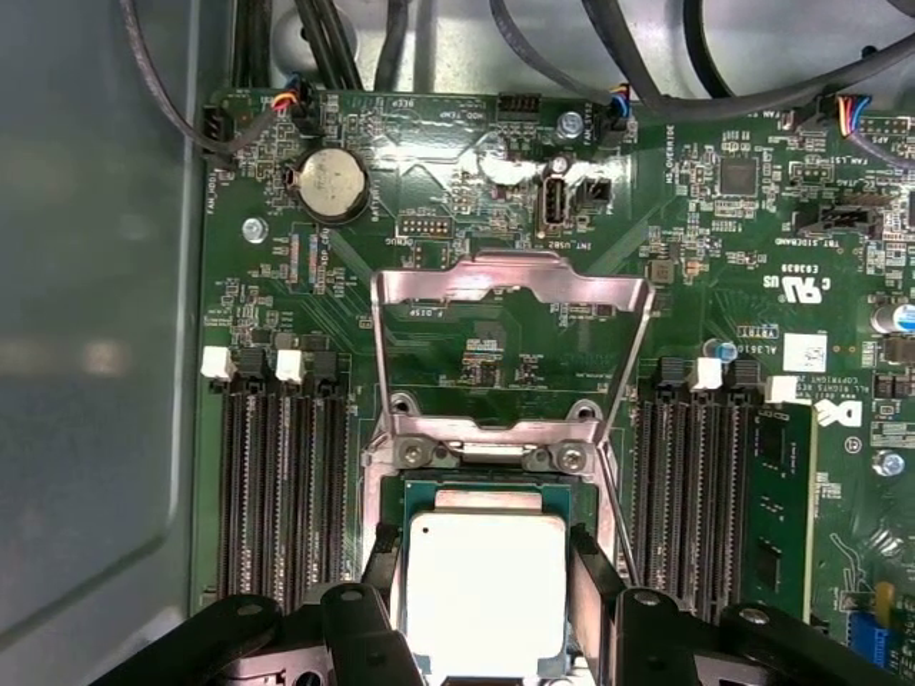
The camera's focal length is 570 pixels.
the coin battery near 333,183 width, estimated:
2 centimeters
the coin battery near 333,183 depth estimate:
17 centimeters
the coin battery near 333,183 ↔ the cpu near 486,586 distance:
12 centimeters
